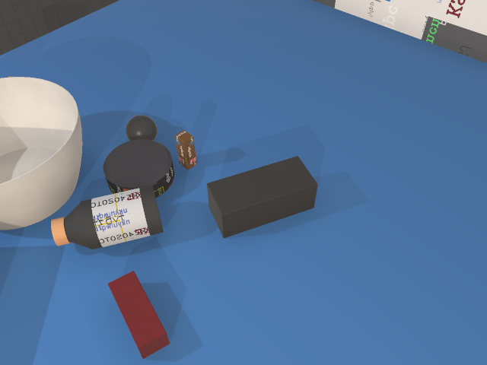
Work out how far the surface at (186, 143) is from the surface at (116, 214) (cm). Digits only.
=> 13.3
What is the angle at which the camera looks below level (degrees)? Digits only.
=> 48
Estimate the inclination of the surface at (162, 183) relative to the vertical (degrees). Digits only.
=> 0
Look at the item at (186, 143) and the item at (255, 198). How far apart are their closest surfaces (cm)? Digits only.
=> 7.0
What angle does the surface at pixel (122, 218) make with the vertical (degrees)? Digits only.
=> 46
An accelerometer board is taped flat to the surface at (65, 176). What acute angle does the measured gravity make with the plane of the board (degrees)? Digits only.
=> 15
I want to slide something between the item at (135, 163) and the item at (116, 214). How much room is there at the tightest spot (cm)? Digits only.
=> 0.8
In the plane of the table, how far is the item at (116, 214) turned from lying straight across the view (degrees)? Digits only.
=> 17
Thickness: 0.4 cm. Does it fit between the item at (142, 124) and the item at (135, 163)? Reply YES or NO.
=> YES
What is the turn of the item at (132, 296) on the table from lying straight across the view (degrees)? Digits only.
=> 58
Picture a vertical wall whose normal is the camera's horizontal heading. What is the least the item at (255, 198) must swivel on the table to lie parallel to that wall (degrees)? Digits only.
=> 22
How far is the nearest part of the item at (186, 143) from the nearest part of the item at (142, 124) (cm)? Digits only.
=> 4.7
